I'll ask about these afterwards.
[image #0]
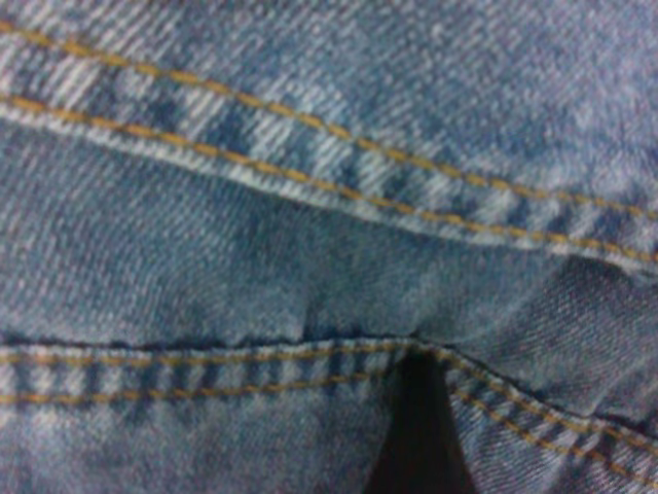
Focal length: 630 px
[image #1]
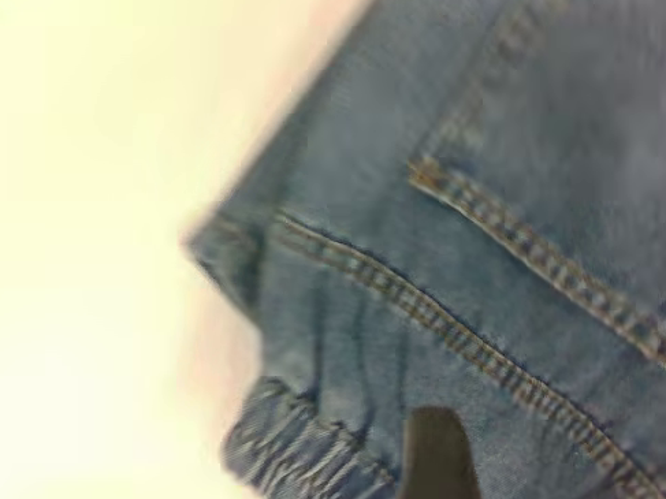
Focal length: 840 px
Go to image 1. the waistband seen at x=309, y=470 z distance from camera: 12.1 in
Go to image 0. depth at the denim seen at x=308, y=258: 4.0 in
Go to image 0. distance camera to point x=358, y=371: 4.3 in
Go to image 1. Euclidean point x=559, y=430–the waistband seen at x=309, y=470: 3.5 in
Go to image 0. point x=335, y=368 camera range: 4.2 in
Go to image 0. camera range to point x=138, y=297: 3.8 in
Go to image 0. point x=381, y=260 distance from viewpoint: 4.0 in
